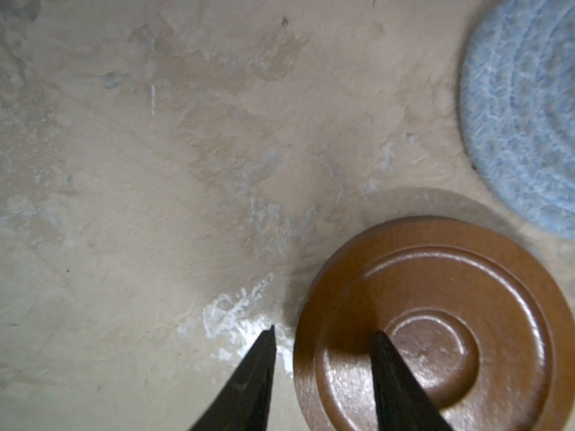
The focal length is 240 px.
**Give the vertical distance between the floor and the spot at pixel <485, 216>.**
0.0 inches

